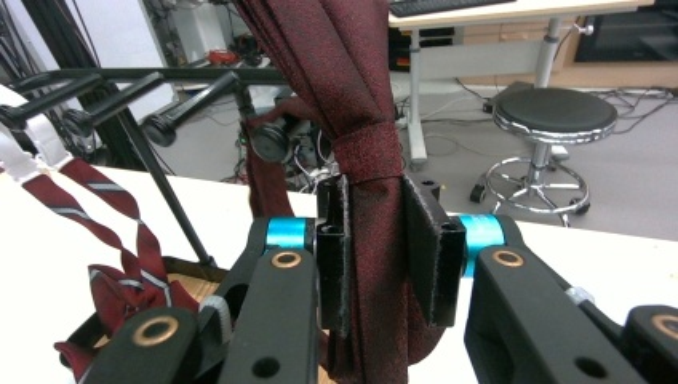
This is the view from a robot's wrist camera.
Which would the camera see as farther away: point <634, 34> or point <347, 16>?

point <634, 34>

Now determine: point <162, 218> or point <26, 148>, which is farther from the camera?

point <162, 218>

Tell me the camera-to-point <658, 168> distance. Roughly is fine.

about 1.4 m

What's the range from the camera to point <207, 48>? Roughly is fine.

about 2.7 m

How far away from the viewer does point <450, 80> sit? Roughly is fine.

about 2.4 m

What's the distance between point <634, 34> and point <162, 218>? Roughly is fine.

about 2.4 m

